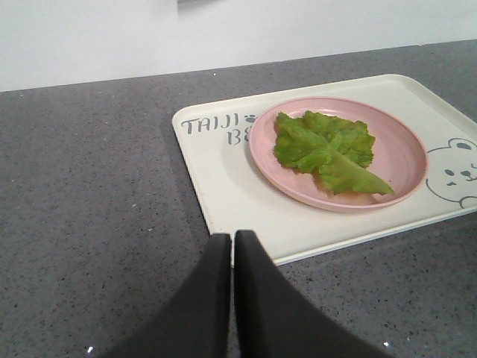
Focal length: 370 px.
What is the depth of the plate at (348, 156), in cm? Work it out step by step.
Physical size ≈ 19.4 cm
Endpoints: (250, 135), (427, 174)
Size in the image = √((427 − 250)² + (174 − 135)²) = 181 px
Depth = focal length × physical size ÷ size in the image = 370 × 19.4 ÷ 181 = 39.7 cm
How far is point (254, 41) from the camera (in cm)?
60.9
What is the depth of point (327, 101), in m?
0.494
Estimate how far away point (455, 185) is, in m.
0.410
